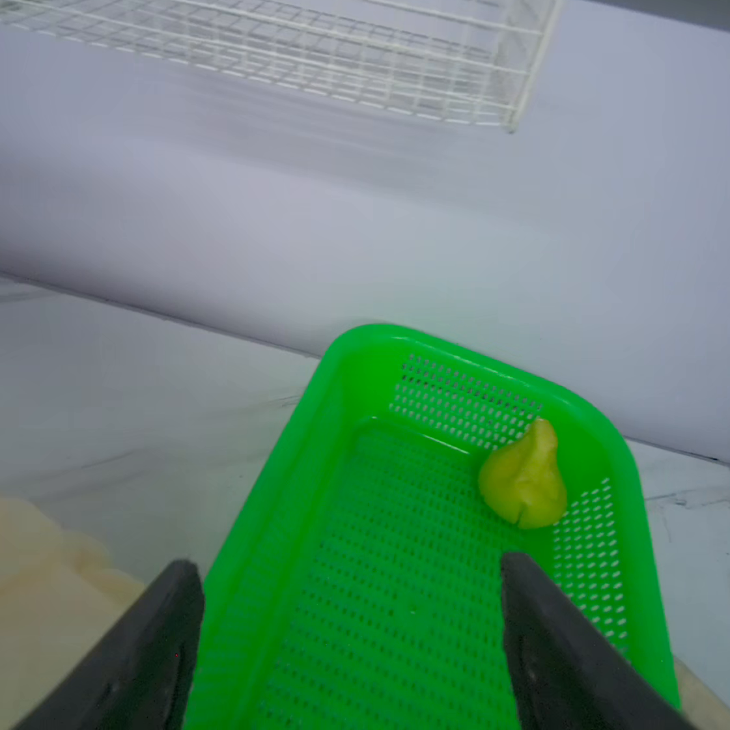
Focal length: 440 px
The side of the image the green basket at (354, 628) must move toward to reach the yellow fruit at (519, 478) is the right.
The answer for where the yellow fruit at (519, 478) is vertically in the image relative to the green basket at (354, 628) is up.
